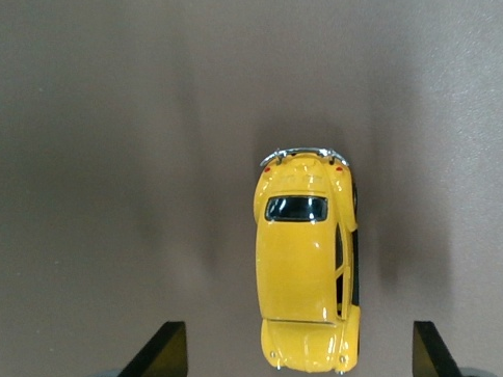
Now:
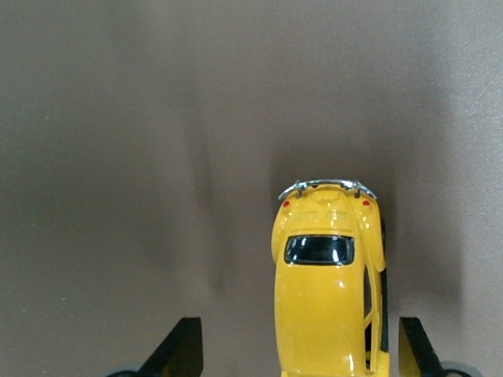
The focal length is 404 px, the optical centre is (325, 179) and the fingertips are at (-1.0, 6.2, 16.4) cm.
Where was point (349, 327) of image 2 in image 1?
[322, 277]
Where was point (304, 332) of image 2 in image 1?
[282, 282]
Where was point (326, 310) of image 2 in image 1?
[302, 261]
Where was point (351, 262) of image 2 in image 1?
[325, 219]
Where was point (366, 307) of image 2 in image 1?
[337, 260]
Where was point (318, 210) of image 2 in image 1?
[296, 174]
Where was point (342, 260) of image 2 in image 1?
[317, 217]
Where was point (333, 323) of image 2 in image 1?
[307, 273]
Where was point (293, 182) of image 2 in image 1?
[274, 150]
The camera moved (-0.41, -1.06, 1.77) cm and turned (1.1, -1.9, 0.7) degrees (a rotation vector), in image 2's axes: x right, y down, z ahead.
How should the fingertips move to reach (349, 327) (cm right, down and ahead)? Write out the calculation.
Match in image 1: (322, 277)
Lens distortion: small
Corrected for the turn = (322, 277) rotated by (-1.1, 1.9, -0.7) degrees = (337, 285)
Shift in y = 285 - 327 = -42 px
Pixels from centre = 285 - 179 = 106 px
Depth = (focal length * move down - pixels from centre * move ahead) / shift = (404 * (-1.06) - 106 * 1.77) / (-42) = (-428.24 - 187.62) / (-42) = -615.86 / (-42) = 14.7 cm
Right of the camera = (x - centre x) * depth / focal length = (349 - 325) * 14.7 / 404 = 0.9 cm
Down from the camera = (y - centre y) * depth / focal length = (327 - 179) * 14.7 / 404 = 5.4 cm
From the fingertips = (right, down, depth) - fingertips = (0.9, 5.4, 14.7) - (-1.0, 6.2, 16.4) = (1.9, -0.8, -1.7) cm
Would the fingertips close on that exact spot? yes
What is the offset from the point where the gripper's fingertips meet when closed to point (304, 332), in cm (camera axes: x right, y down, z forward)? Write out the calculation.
Match in image 1: (282, 282)
Lens distortion: small
Corrected for the turn = (282, 282) rotated by (-1.1, 1.9, -0.7) degrees = (297, 290)
Shift in y = 290 - 332 = -42 px
Pixels from centre = 290 - 179 = 111 px
Depth = (focal length * move down - pixels from centre * move ahead) / shift = (404 * (-1.06) - 111 * 1.77) / (-42) = (-428.24 - 196.47) / (-42) = -624.71 / (-42) = 14.9 cm
Right of the camera = (x - centre x) * depth / focal length = (304 - 325) * 14.9 / 404 = -0.8 cm
Down from the camera = (y - centre y) * depth / focal length = (332 - 179) * 14.9 / 404 = 5.6 cm
From the fingertips = (right, down, depth) - fingertips = (-0.8, 5.6, 14.9) - (-1.0, 6.2, 16.4) = (0.2, -0.6, -1.5) cm
Would the fingertips close on that exact spot? yes
